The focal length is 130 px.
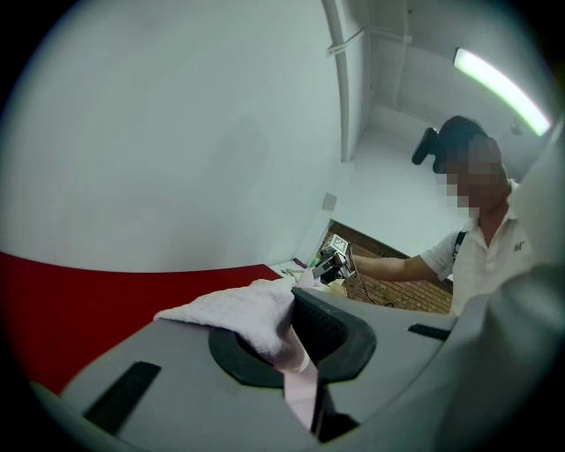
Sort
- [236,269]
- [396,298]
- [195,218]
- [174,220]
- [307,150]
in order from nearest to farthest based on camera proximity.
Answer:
[174,220]
[195,218]
[236,269]
[307,150]
[396,298]

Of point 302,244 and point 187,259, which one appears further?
point 302,244

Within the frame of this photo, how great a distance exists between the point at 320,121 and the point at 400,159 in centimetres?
157.5

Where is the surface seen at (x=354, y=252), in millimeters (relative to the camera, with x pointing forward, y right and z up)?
(1568, 882, -368)

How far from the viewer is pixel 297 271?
43.24 inches

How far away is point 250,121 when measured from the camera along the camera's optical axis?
1.173 feet

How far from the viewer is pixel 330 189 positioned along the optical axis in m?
1.494

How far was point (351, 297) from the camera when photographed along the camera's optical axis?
144.6cm

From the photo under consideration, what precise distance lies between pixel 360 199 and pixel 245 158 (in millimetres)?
1533

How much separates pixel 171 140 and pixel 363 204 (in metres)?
1.764

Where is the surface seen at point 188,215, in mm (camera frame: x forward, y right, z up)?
(335, -278, 21)

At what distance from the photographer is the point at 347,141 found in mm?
1172

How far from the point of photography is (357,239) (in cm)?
158.9

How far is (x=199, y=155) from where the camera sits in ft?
0.946

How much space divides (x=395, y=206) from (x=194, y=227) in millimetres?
1915

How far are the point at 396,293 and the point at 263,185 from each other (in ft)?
6.384

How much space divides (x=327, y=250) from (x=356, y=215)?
4.087 ft

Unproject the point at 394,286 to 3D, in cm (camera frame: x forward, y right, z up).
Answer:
(129.4, 135.5, -78.9)

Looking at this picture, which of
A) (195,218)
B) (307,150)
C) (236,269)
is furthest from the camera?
(307,150)

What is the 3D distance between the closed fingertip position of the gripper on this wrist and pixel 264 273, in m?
0.684

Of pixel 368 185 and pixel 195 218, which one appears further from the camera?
pixel 368 185

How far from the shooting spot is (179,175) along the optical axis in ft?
0.881

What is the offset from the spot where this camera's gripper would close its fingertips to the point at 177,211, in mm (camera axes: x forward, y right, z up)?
(192, -296, 85)

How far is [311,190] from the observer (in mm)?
1070

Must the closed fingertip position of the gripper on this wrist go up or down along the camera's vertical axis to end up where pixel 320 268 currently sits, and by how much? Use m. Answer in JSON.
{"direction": "down", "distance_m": 0.103}

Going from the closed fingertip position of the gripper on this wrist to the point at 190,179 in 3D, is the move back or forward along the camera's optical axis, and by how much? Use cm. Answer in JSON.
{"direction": "forward", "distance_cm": 18.7}

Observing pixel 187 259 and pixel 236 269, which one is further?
pixel 236 269
